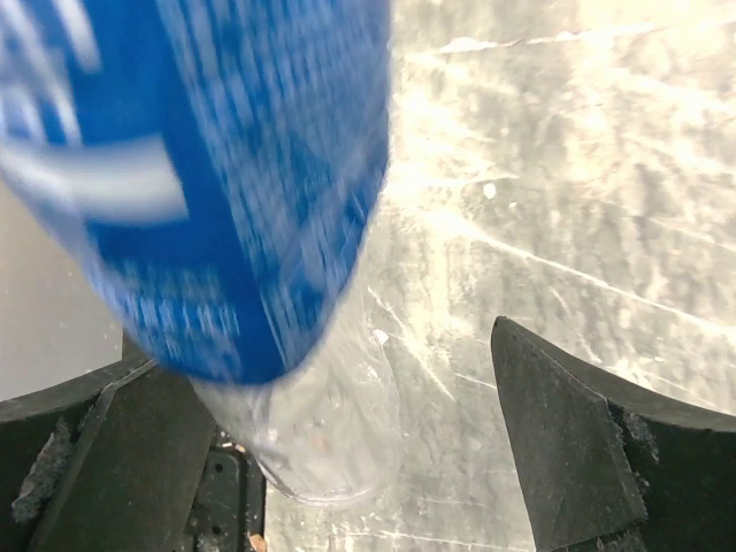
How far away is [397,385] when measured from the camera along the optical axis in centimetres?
26.7

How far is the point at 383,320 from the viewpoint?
0.888 ft

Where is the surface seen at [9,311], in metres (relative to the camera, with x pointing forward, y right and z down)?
(0.355, -0.292, 0.030)

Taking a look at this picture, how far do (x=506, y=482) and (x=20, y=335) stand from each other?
374 millimetres

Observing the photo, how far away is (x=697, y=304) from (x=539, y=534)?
0.176 meters

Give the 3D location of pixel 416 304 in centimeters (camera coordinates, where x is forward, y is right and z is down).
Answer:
(26.5, 2.4, 1.8)

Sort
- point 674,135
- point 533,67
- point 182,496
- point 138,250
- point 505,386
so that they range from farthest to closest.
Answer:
point 533,67 > point 674,135 > point 505,386 > point 182,496 > point 138,250

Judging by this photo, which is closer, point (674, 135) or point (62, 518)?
point (62, 518)

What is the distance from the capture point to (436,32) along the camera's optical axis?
0.266m

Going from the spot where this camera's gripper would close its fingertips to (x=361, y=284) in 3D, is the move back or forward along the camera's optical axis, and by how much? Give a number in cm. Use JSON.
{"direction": "forward", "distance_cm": 12.6}

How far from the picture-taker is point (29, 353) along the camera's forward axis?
348mm

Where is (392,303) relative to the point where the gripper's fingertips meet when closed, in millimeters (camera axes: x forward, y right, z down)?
(120, 15, -1)

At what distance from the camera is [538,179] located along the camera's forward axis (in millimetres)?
248

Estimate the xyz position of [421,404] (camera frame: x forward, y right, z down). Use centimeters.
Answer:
(26.3, 2.6, 7.6)

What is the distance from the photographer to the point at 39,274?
1.139ft

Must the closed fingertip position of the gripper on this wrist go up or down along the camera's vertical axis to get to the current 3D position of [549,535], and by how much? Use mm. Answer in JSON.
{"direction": "down", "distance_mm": 40}

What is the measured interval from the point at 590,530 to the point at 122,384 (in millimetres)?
94

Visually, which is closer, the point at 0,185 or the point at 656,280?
the point at 656,280

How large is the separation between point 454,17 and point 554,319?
0.183m

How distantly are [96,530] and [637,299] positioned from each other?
0.794 ft

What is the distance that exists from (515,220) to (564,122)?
0.192 feet

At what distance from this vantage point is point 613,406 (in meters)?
0.078

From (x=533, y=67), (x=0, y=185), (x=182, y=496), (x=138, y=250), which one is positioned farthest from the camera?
(x=0, y=185)

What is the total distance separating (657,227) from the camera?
0.230m

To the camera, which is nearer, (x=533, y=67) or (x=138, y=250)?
(x=138, y=250)

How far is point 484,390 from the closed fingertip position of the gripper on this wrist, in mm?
131

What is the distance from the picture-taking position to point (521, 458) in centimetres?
12.0
